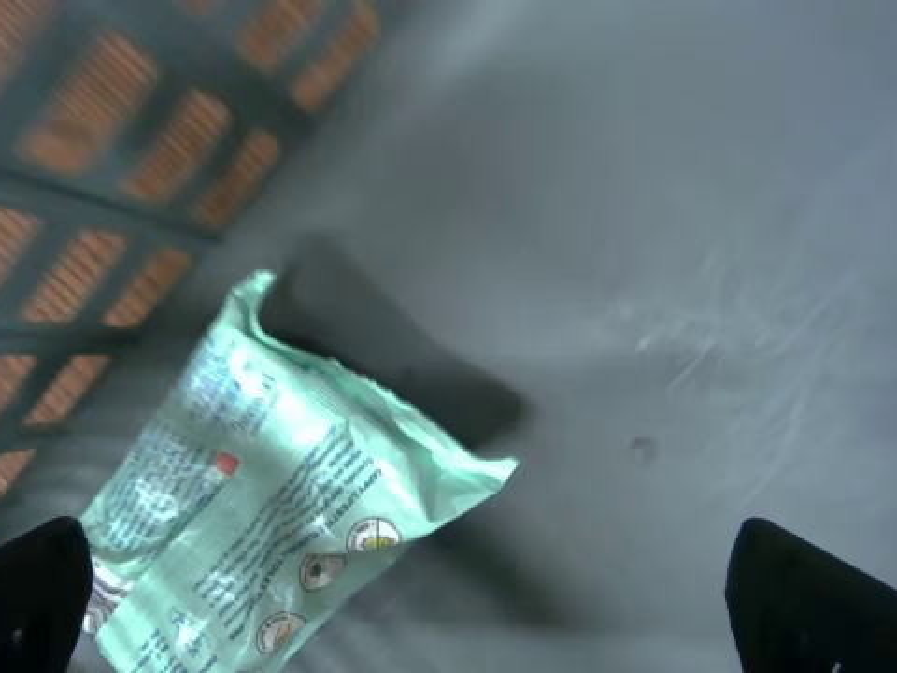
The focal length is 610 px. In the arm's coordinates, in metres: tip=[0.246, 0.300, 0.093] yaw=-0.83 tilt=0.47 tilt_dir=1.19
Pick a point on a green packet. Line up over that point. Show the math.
Green packet: at (286, 477)
Spot straight below the gripper: (440, 472)
Error right in the picture ≈ -0.038 m
Error up in the picture ≈ -0.003 m
Picture right, in the arm's axes = (cos(yaw), sin(yaw)) = (cos(-0.83), sin(-0.83)) = (0.675, -0.738)
Picture up, in the arm's axes = (-sin(yaw), cos(yaw)) = (0.738, 0.675)
Move = error right · picture right + error up · picture up = -0.038 · (0.675, -0.738) + (-0.003) · (0.738, 0.675) = (-0.028, 0.026) m
Goal = tip + move = (0.246, 0.300) + (-0.028, 0.026) = (0.218, 0.326) m
Distance to move = √((-0.028)² + 0.026²) = 0.038 m
Already lined up (within 0.02 m)? 0.038 ≥ 0.02, so no
